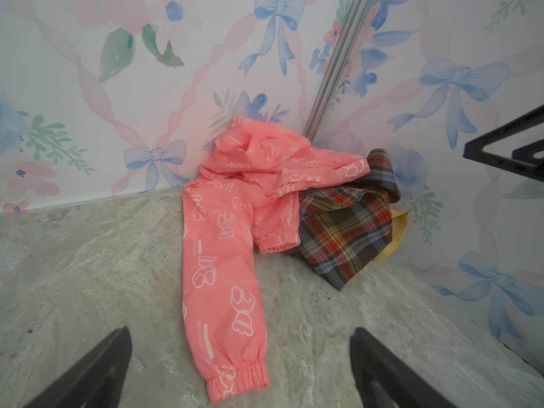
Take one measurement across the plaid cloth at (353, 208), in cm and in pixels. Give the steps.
Actual size ≈ 24.0 cm
Opposite edges: (303, 256), (393, 172)
Apparent size = √((393 - 303)² + (256 - 172)²) = 123 px
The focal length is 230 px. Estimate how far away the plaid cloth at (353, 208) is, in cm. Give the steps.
Distance from the camera = focal length · actual size / apparent size = 230 · 24.0 / 123 = 44.9 cm
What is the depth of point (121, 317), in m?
0.32
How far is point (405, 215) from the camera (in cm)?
54.8
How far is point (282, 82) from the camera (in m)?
0.62
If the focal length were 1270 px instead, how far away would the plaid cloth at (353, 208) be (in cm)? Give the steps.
Distance from the camera = focal length · actual size / apparent size = 1270 · 24.0 / 123 = 247.8 cm
